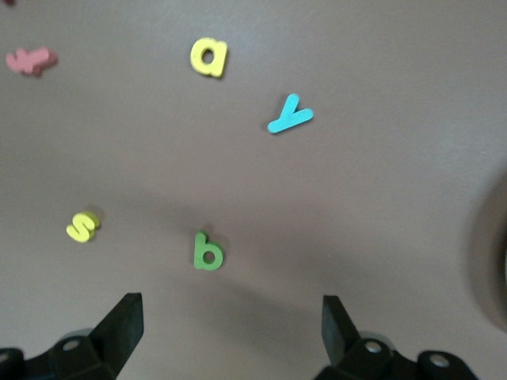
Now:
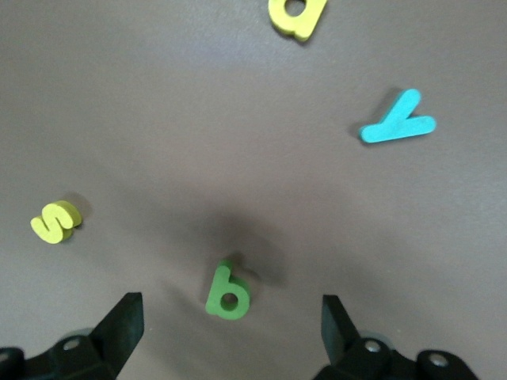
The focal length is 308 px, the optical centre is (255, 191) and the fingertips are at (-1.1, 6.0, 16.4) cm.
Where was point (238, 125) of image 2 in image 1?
[189, 138]
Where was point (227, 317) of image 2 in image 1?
[210, 269]
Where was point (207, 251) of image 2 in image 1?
[188, 226]
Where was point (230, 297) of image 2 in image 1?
[209, 254]
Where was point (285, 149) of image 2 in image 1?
[223, 148]
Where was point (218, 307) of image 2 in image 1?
[202, 263]
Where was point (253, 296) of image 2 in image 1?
[224, 251]
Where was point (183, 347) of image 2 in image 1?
[185, 298]
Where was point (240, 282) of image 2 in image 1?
[213, 242]
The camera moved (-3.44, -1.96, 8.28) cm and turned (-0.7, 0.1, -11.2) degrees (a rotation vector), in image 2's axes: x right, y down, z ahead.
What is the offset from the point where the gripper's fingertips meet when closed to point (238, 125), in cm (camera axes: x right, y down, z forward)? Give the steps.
Same point in image 1: (189, 138)
Lens distortion: small
Corrected for the turn = (189, 138) rotated by (0.7, -0.1, 11.2) degrees = (200, 122)
Shift in x = 200 - 238 = -38 px
Pixels from centre = 200 - 255 = -55 px
Depth = (focal length · move right - pixels from centre · move ahead) / shift = (308 · (-3.44) - (-55) · 8.28) / (-38) = (-1059.52 - (-455.4)) / (-38) = -604.12 / (-38) = 15.9 cm
Right of the camera = (x - centre x) · depth / focal length = (238 - 255) · 15.9 / 308 = -0.9 cm
Down from the camera = (y - centre y) · depth / focal length = (125 - 191) · 15.9 / 308 = -3.4 cm
From the fingertips = (right, down, depth) - fingertips = (-0.9, -3.4, 15.9) - (-1.1, 6.0, 16.4) = (0.2, -9.4, -0.5) cm
Would the fingertips close on that exact spot? no
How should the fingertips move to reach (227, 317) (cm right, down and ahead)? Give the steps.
Same point in image 1: (210, 269)
Lens distortion: small
Corrected for the turn = (210, 269) rotated by (0.7, -0.1, 11.2) degrees = (196, 255)
Shift in y = 255 - 317 = -62 px
Pixels from centre = 255 - 191 = 64 px
Depth = (focal length · move down - pixels from centre · move ahead) / shift = (308 · (-1.96) - 64 · 8.28) / (-62) = (-603.68 - 529.92) / (-62) = -1133.6 / (-62) = 18.3 cm
Right of the camera = (x - centre x) · depth / focal length = (227 - 255) · 18.3 / 308 = -1.7 cm
Down from the camera = (y - centre y) · depth / focal length = (317 - 191) · 18.3 / 308 = 7.5 cm
From the fingertips = (right, down, depth) - fingertips = (-1.7, 7.5, 18.3) - (-1.1, 6.0, 16.4) = (-0.6, 1.5, 1.9) cm
Would the fingertips close on that exact spot? no
